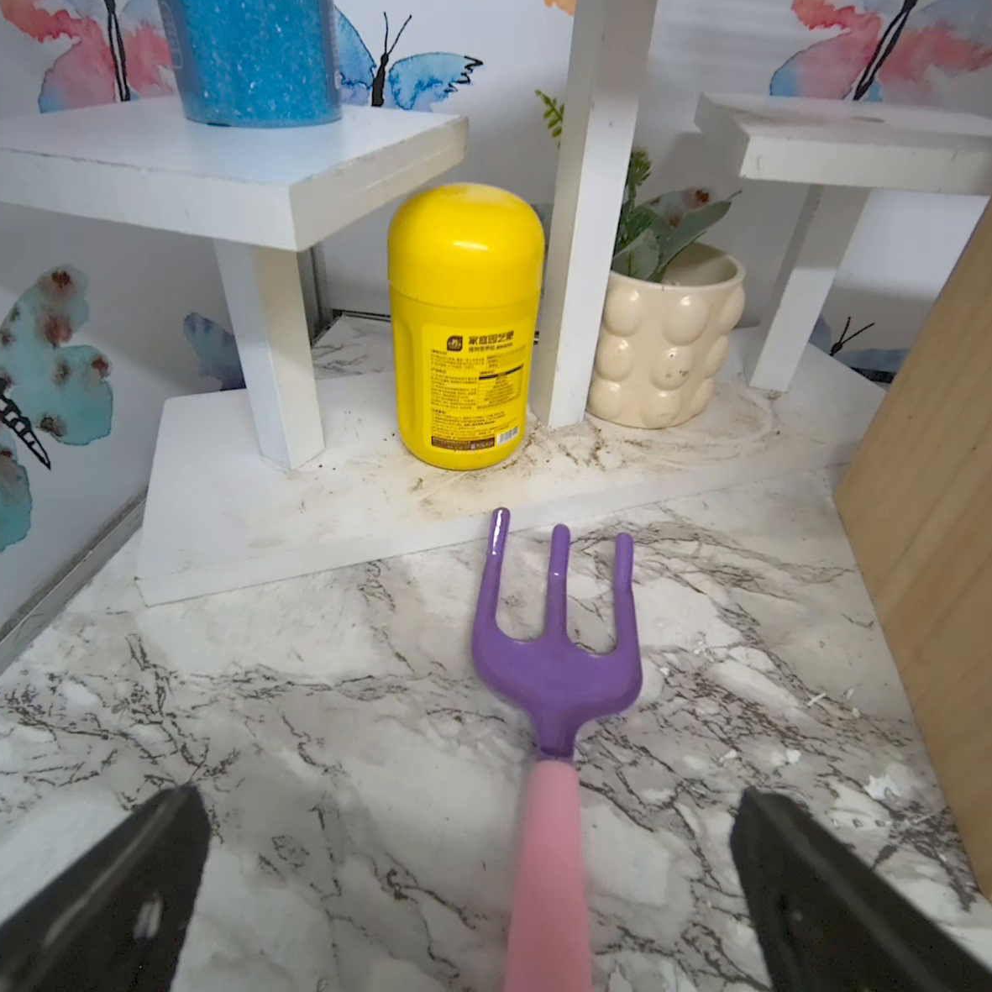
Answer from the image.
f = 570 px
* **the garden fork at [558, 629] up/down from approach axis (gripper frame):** Down by 6.9 centimeters
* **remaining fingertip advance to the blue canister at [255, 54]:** 18.9 centimeters
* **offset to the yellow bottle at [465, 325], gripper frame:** Left by 0.1 centimeters, then up by 3.9 centimeters, then forward by 19.4 centimeters
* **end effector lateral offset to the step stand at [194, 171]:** Left by 7.9 centimeters
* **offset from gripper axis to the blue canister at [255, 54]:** Left by 7.7 centimeters, then up by 13.0 centimeters
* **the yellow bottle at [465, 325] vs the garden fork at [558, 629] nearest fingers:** The garden fork
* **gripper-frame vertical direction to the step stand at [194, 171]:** Up
